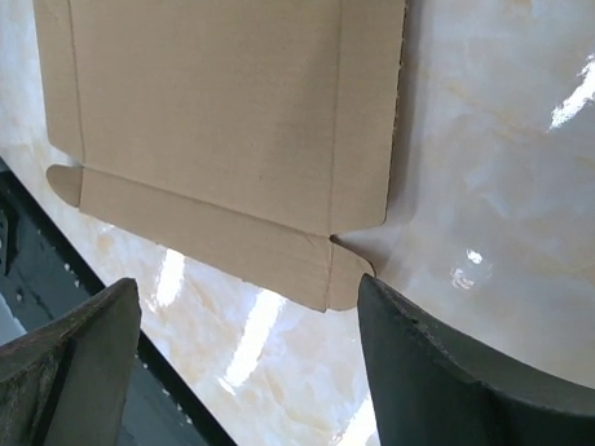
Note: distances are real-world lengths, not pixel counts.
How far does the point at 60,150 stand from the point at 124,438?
210 mm

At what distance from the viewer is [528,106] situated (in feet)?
0.48

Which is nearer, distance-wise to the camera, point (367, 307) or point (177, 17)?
point (367, 307)

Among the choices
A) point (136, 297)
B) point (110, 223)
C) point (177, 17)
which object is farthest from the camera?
point (110, 223)

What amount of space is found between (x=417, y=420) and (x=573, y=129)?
0.305 feet

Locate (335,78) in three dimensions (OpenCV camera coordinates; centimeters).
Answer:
(1.4, -5.2, 18.4)

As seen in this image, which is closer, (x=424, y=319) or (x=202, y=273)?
(x=424, y=319)

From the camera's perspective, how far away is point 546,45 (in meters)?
0.14

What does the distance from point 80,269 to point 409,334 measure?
311 mm

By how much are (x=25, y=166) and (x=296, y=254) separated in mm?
271

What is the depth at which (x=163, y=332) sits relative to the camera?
0.991 feet

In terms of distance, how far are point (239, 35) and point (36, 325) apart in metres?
0.33

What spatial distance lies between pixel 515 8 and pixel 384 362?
104 mm

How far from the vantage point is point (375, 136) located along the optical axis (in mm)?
179

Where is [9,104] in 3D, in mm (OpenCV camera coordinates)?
(-221, -91, 372)

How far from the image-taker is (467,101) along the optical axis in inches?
6.24

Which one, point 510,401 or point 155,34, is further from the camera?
point 155,34

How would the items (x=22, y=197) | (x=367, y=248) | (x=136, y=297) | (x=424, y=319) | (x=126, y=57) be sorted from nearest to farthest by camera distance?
(x=424, y=319)
(x=136, y=297)
(x=367, y=248)
(x=126, y=57)
(x=22, y=197)

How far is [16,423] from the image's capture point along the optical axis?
0.07m

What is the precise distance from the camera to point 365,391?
211mm

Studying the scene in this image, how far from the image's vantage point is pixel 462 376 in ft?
0.27

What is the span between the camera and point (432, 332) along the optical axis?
104 mm

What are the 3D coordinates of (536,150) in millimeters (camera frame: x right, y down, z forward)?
(68, -21, 149)
